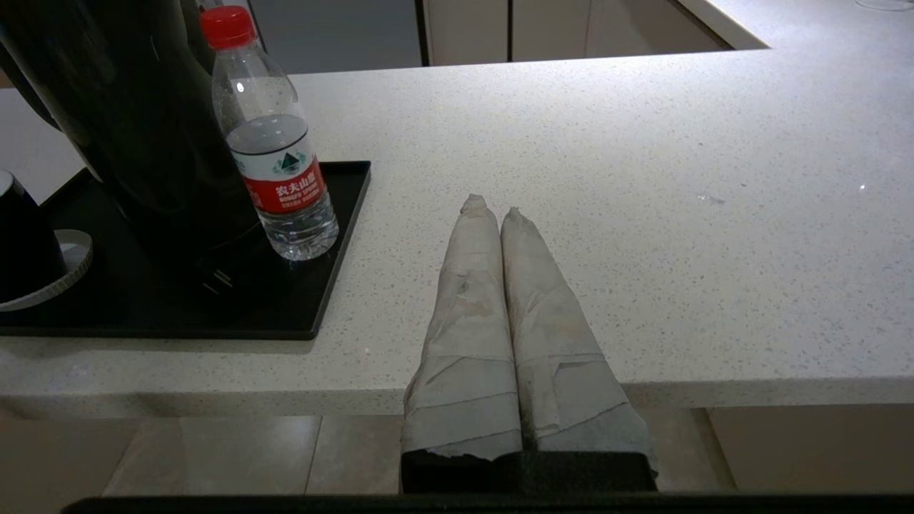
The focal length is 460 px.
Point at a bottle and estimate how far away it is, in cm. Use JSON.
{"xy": [255, 97], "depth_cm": 32.5}
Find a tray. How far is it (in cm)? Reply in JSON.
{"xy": [131, 300], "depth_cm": 39.2}
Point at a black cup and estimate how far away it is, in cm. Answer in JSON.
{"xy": [33, 266], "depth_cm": 38.2}
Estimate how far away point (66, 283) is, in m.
0.405
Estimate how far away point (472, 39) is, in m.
1.732
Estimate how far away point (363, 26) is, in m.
1.623
